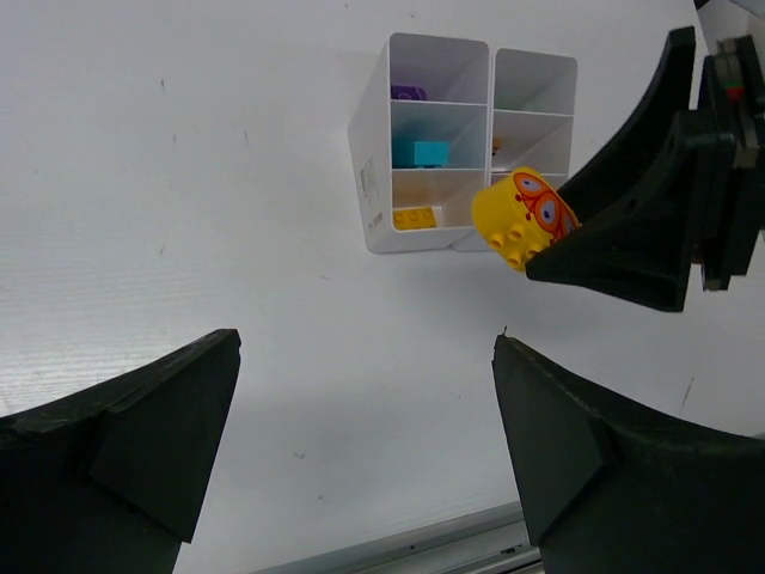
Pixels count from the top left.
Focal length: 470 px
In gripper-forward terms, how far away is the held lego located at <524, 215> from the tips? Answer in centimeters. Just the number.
11.4

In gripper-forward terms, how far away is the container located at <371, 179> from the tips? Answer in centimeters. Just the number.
27.1

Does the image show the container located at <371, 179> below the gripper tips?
no

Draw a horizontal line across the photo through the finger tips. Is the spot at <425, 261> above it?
yes

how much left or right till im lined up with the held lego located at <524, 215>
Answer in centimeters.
right by 8.3

